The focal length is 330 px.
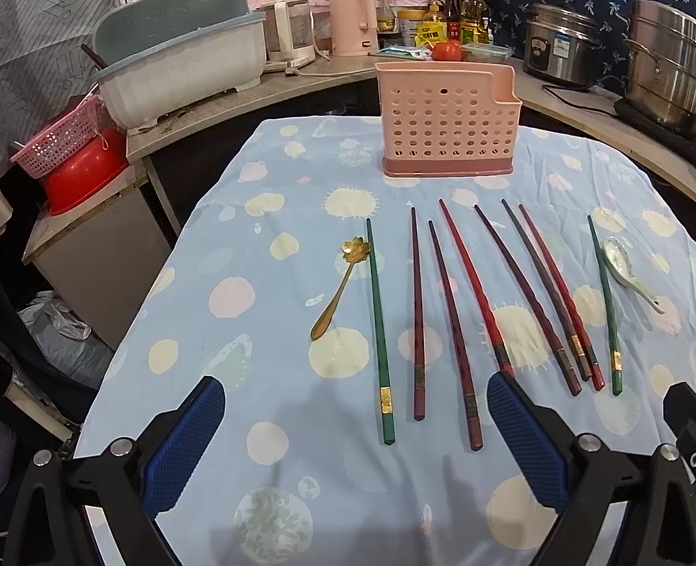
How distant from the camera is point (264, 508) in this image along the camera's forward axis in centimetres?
16.8

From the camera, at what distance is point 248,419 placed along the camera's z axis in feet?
0.702

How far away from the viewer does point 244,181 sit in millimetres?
449

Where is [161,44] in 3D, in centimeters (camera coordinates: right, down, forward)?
(-37.8, -47.6, 45.1)

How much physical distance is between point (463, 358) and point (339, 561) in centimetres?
16.7

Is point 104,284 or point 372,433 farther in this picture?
point 104,284

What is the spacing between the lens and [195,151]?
0.614 meters

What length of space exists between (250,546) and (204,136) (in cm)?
69.6

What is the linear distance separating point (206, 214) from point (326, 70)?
57.3 centimetres

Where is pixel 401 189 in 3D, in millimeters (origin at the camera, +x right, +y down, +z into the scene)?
(67, -117, 398)

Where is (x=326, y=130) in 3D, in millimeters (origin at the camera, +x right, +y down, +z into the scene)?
(-38, -267, 536)

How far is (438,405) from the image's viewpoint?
0.697 feet

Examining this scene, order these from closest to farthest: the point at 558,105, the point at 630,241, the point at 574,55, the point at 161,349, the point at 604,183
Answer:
the point at 161,349 → the point at 630,241 → the point at 604,183 → the point at 558,105 → the point at 574,55

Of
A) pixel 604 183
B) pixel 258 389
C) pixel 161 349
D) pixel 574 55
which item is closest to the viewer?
pixel 258 389

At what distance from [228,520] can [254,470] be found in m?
0.041

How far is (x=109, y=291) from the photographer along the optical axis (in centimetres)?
66.7

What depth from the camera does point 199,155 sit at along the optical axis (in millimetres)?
626

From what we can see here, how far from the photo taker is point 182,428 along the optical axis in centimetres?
8.0

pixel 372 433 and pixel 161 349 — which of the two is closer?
pixel 372 433

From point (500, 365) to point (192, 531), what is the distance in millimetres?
251

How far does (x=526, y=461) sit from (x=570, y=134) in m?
0.755

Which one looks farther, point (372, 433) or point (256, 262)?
point (256, 262)

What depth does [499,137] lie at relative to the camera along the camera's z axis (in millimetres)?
375
